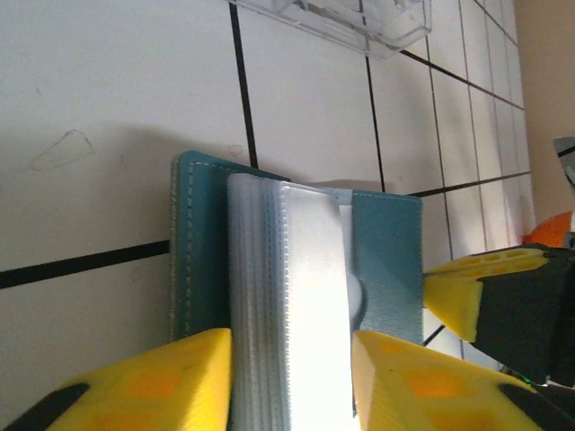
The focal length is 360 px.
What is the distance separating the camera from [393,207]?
0.180m

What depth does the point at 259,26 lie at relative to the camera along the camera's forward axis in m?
0.144

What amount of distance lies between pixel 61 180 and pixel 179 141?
3.7 cm

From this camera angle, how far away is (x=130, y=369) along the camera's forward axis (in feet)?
0.230

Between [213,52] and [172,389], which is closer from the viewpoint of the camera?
[172,389]

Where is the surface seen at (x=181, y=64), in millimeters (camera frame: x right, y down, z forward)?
(-35, -51, 117)

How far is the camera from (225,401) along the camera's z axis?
8.8 centimetres

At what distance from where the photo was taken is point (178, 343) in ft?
0.266

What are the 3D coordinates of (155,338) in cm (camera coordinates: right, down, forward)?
(-3.8, 3.6, 10.5)

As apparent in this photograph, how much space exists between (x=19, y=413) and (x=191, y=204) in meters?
0.062

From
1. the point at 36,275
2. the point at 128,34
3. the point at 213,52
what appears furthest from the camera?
the point at 213,52

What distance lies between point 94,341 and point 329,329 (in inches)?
2.64

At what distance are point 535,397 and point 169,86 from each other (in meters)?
0.120

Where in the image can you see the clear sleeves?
[287,287]

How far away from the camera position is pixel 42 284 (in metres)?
0.085

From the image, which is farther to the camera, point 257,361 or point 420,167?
point 420,167

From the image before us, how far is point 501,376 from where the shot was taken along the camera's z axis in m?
0.067

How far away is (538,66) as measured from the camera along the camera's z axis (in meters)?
0.581
